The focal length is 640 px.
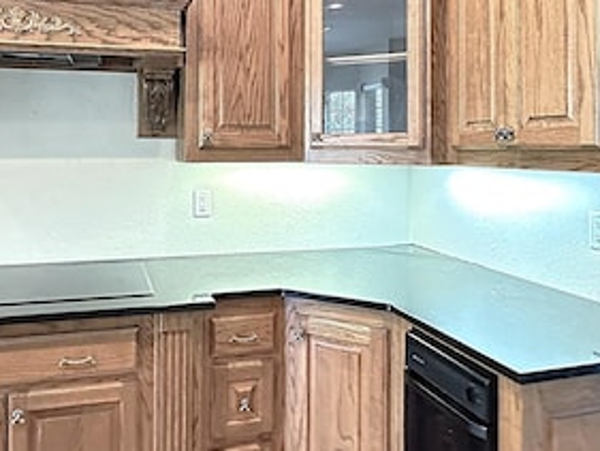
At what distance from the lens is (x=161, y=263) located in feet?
8.85

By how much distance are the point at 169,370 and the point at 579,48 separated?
1.58 meters

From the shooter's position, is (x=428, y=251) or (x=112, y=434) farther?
(x=428, y=251)

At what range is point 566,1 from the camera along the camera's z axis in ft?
5.52

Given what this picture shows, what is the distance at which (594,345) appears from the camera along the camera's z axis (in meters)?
1.78

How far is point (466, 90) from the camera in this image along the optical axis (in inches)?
86.1

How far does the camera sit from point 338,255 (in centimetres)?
297

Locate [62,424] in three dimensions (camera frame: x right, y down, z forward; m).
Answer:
(-0.77, 0.62, 2.10)

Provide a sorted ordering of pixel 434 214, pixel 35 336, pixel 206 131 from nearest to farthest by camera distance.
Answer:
pixel 35 336 → pixel 206 131 → pixel 434 214

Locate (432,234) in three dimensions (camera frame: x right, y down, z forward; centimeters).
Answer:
(61, 2, 309)

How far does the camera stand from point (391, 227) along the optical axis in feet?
10.5

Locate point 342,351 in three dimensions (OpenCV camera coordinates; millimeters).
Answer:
(140, 425, 2336)

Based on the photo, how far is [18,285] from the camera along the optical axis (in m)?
2.29

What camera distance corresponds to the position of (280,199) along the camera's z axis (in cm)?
295

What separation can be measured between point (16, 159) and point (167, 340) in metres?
1.04

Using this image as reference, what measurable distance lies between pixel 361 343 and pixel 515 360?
72 cm

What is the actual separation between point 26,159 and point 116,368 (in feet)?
3.25

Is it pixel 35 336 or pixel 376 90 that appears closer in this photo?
pixel 35 336

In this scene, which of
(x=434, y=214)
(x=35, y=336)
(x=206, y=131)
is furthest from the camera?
(x=434, y=214)

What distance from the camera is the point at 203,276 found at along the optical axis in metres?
2.50

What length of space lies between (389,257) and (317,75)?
92 centimetres

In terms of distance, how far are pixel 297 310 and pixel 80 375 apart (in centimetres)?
78

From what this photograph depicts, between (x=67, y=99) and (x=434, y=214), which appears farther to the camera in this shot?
(x=434, y=214)
